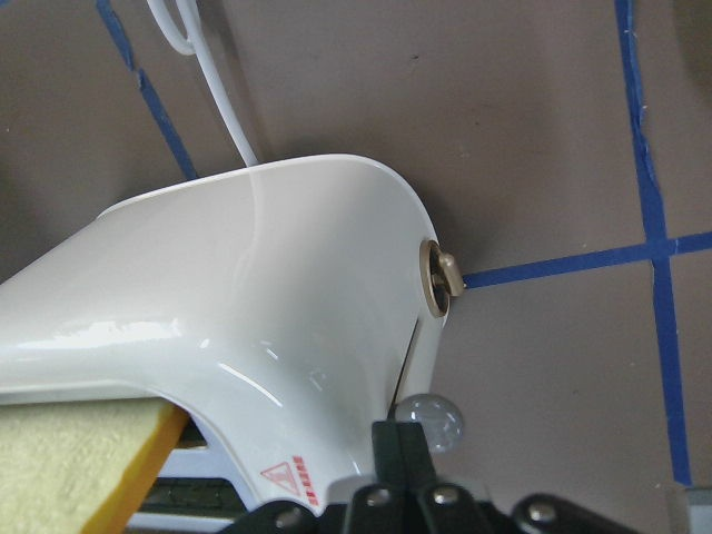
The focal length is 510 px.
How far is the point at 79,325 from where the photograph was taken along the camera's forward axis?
0.595 ft

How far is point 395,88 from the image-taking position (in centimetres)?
25.7

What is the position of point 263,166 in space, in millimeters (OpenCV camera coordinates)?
(-55, -53, 283)

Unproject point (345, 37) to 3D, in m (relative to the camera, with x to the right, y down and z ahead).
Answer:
(-0.008, -0.110, 0.251)

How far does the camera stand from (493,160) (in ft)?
0.865

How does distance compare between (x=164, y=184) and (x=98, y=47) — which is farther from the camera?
(x=164, y=184)

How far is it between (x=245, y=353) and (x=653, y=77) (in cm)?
21.0

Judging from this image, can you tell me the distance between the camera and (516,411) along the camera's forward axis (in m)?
0.345

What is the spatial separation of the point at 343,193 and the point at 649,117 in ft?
0.474

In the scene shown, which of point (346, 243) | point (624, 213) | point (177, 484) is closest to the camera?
point (346, 243)

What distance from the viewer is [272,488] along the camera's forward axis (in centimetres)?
17.9

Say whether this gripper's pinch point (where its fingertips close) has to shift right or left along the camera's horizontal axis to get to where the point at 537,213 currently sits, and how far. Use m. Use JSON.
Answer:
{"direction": "right", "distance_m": 0.082}

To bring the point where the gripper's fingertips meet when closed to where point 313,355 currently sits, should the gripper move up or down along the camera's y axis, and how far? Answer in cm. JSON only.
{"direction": "up", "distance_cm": 3.1}

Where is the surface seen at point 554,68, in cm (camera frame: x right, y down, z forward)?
(8.8, -8.9, 23.5)

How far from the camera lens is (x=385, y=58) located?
25.1 centimetres

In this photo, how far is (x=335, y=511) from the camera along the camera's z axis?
0.380 ft

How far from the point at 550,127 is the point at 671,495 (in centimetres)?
27.2

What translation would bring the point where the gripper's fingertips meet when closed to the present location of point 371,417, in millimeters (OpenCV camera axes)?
(-8, -7, 16)

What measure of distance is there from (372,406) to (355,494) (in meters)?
0.064

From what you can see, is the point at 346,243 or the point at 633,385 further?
the point at 633,385

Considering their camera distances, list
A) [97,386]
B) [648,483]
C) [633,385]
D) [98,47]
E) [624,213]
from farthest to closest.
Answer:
[648,483] → [633,385] → [98,47] → [624,213] → [97,386]

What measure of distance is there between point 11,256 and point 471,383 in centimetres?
36.1

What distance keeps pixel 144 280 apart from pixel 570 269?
216mm

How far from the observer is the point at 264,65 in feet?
0.880

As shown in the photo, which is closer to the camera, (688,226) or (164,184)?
(688,226)

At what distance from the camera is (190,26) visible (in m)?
0.259

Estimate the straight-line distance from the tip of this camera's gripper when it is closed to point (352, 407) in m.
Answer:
0.021
